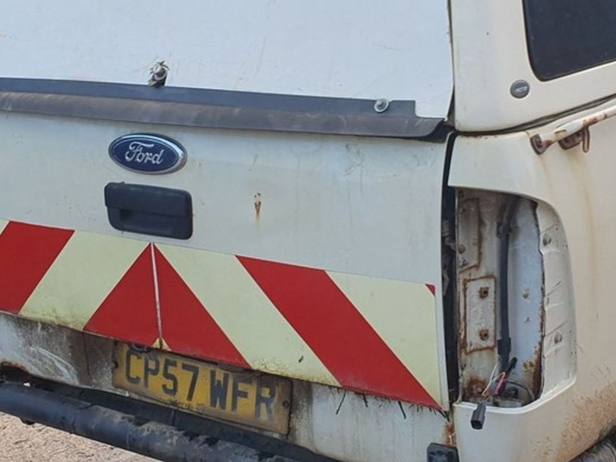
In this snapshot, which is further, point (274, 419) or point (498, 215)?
point (274, 419)

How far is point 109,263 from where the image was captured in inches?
106

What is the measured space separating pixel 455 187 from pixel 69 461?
2338mm

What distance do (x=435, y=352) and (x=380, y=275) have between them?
7.9 inches

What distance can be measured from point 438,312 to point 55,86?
121 cm

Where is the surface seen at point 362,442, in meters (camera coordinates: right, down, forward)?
(0.13, 0.49, 2.43)

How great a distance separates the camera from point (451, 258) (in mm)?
2183

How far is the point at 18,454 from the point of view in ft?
13.1

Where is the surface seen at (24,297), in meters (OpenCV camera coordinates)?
(-0.77, 0.18, 2.91)

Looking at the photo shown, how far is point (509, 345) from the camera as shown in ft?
7.27

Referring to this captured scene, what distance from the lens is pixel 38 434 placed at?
414 cm

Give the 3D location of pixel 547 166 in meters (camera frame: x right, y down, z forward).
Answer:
(0.51, -0.14, 2.15)

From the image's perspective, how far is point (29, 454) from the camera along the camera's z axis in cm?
400

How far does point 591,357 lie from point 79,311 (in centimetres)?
133

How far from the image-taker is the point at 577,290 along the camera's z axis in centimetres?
224

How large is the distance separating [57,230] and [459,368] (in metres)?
1.16

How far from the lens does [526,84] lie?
2.17m

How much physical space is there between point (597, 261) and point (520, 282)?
234 mm

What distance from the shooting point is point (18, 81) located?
2.82m
